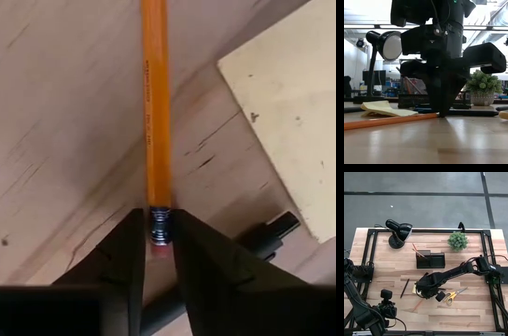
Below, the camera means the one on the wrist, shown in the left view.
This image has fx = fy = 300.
Q: How close are the fingertips to the orange pencil located at (155, 112), distance-wise?
A: 3.9 cm
